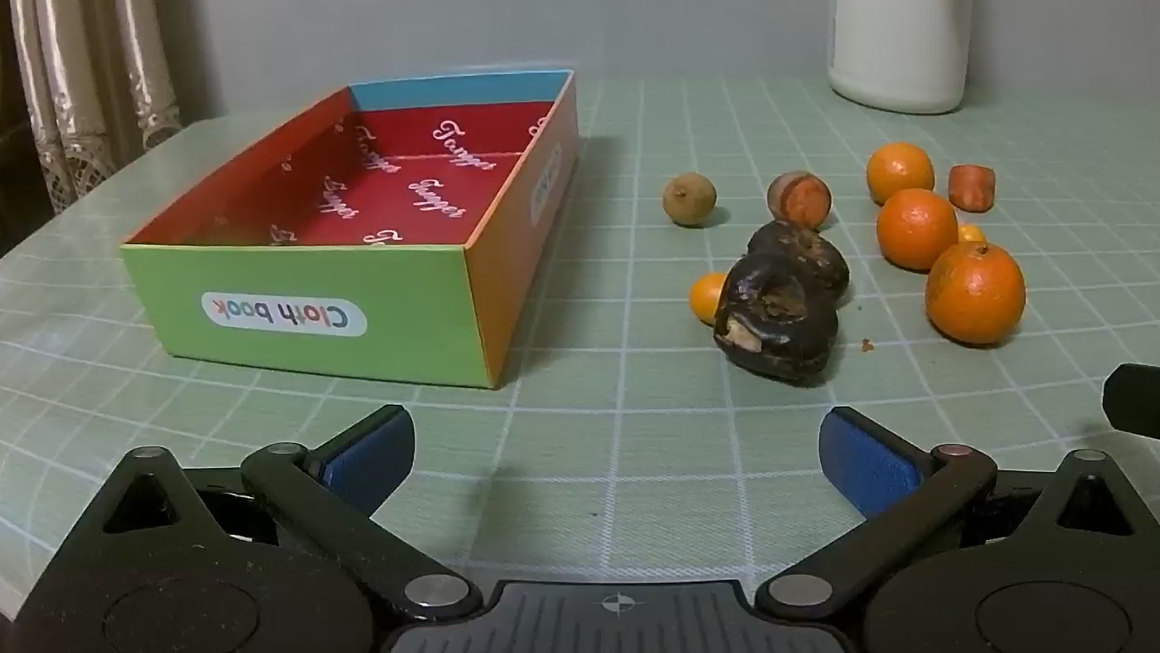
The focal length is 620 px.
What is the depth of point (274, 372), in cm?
22.0
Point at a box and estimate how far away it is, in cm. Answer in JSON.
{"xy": [372, 275], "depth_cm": 19.1}
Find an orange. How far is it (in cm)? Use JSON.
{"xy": [976, 282], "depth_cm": 20.6}
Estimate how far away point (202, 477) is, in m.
0.08
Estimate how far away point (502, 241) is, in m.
0.22
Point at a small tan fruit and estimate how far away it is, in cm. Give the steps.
Location: (691, 196)
Edges: (672, 220), (704, 177)
Size in the image = √((704 − 672)² + (220 − 177)²) = 54 px
Real size ≈ 2.7 cm
Distance from the camera = focal length × real size / size in the image = 620 × 2.7 / 54 = 31.0 cm
